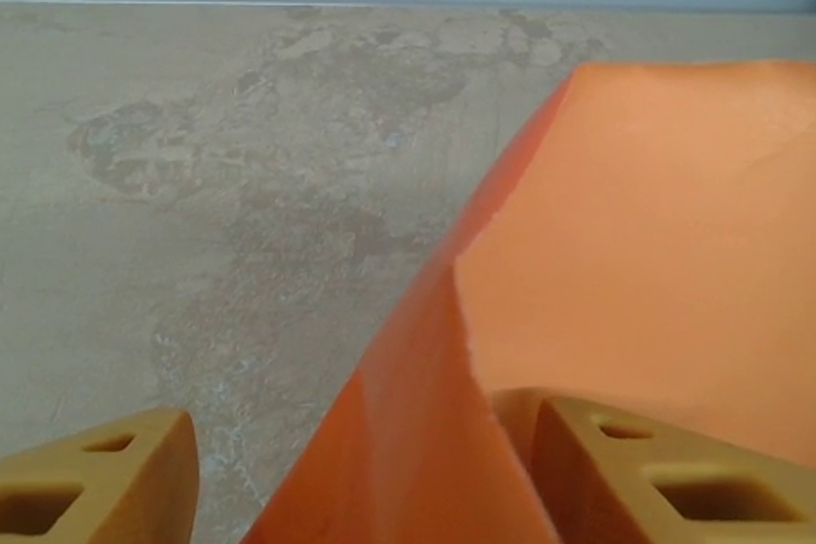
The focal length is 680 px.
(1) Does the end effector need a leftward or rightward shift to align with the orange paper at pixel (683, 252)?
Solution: Right, I think.
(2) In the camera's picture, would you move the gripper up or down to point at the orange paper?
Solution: Camera frame says up.
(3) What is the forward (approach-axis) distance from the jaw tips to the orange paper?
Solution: Something like 12 mm.
